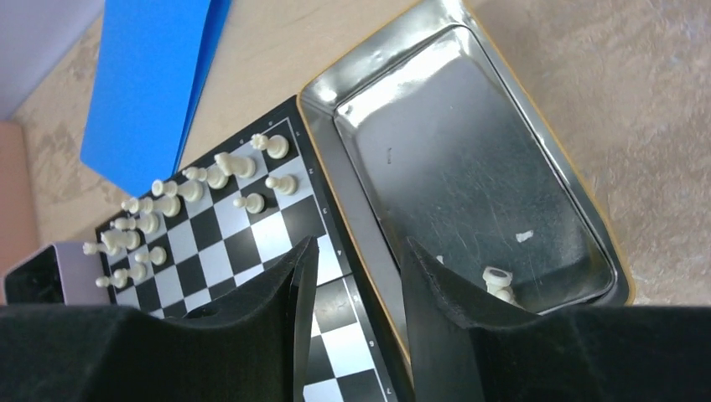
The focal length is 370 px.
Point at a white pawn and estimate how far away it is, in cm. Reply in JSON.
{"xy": [282, 184], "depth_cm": 26.7}
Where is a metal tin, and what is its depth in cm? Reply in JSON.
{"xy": [450, 173], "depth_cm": 24.0}
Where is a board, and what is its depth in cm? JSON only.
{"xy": [225, 243], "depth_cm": 30.1}
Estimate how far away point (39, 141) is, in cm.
46.7
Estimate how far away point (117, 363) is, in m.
0.032
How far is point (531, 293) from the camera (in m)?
0.217
